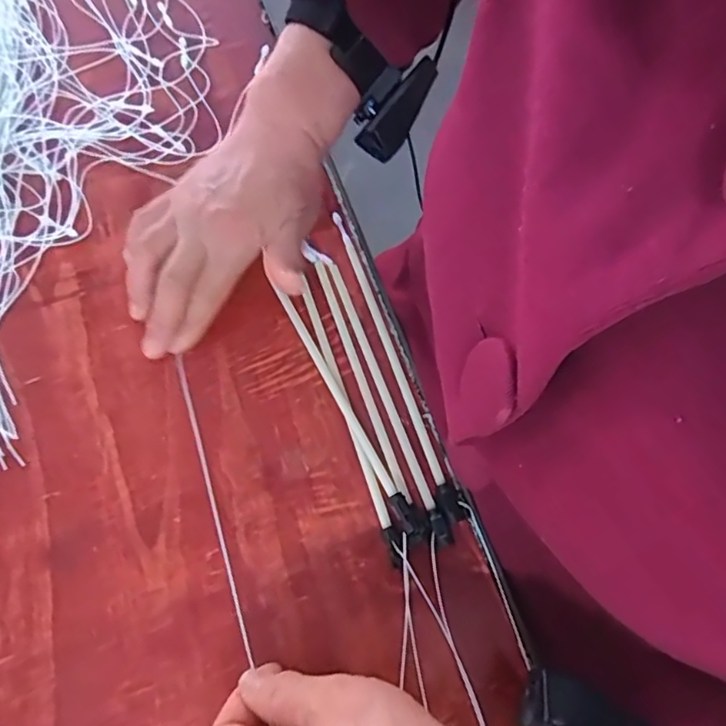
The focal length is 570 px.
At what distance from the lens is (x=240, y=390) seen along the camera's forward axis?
37.1cm

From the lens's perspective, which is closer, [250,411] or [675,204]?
[675,204]

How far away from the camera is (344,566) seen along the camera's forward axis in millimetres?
327

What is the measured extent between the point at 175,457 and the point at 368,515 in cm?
12.3

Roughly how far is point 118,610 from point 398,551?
0.157m

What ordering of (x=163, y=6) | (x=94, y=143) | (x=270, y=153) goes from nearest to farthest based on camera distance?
(x=270, y=153) < (x=94, y=143) < (x=163, y=6)

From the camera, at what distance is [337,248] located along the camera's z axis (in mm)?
408

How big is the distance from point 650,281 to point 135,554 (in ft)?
1.003

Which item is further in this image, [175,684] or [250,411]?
[250,411]

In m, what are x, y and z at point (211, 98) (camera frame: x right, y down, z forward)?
(-0.117, -0.206, 0.461)

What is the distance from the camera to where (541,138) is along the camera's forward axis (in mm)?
183

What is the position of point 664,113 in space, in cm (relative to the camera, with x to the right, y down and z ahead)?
(8.2, -6.8, 15.2)

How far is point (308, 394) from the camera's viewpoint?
368 millimetres

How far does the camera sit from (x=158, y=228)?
36.6 centimetres

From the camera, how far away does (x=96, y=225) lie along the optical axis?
1.371 ft

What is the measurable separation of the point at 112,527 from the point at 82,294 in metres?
0.159

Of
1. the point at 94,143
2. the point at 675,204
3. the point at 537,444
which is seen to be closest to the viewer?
the point at 675,204

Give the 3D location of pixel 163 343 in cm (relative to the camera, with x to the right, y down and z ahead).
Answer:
(-12.5, -1.2, 37.1)

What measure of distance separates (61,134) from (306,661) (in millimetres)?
399

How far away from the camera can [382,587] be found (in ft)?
1.054

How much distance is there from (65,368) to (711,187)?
36.9cm

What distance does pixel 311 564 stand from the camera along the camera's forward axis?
0.328m

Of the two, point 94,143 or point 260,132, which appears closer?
point 260,132
